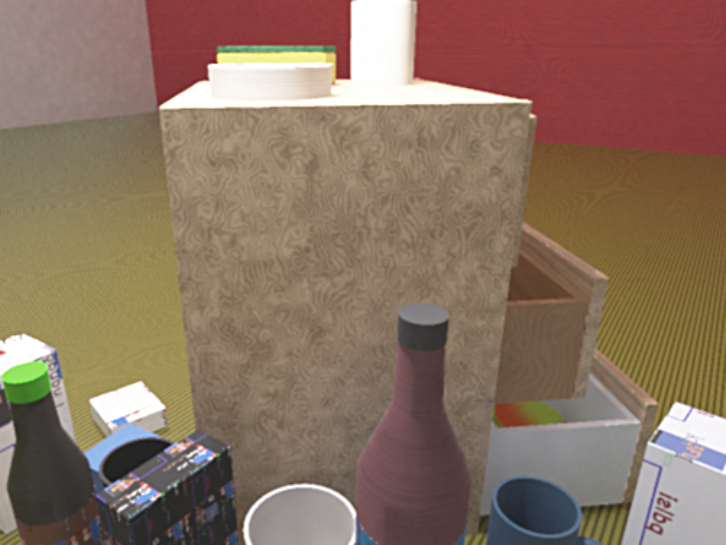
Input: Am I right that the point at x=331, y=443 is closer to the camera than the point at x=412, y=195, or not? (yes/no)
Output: No
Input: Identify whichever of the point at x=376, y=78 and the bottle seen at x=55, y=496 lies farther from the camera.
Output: The point at x=376, y=78
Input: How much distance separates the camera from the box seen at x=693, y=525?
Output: 41 centimeters
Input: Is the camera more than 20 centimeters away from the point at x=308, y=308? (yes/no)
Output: Yes
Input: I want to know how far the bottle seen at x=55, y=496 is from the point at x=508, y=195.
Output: 41 centimeters
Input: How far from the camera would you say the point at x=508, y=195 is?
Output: 45 centimeters
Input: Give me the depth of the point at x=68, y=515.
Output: 42 centimeters
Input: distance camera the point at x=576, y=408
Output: 68 centimeters
